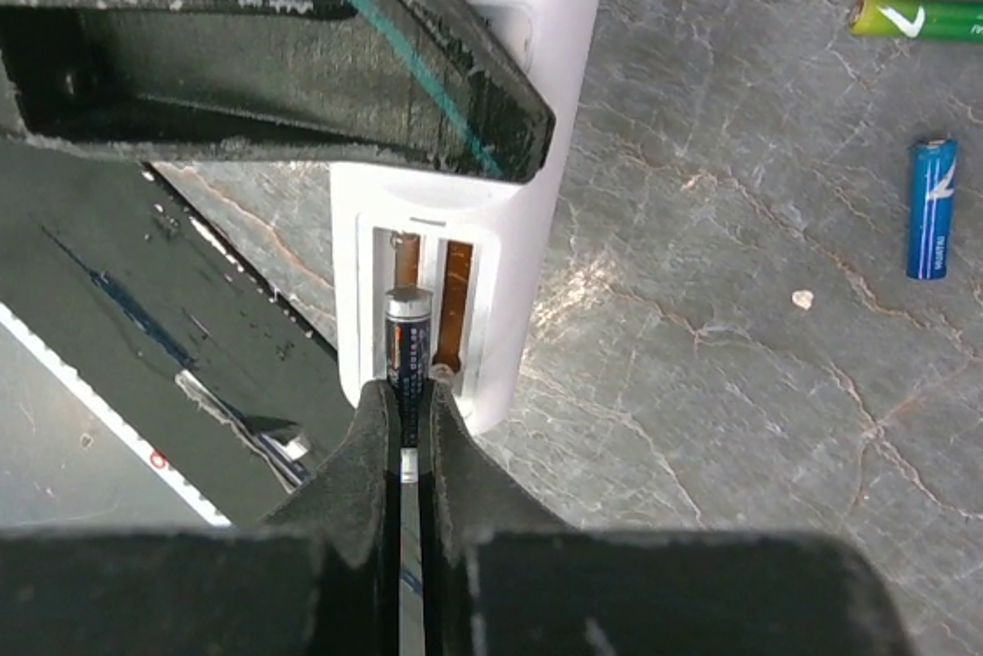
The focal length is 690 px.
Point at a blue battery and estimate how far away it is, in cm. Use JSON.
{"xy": [934, 156], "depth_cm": 19.9}
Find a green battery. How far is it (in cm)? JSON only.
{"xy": [880, 16], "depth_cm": 19.1}
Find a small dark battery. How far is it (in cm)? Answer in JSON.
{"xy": [406, 301], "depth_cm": 13.5}
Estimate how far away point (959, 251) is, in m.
0.21
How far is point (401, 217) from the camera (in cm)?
12.9
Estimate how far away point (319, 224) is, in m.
0.28
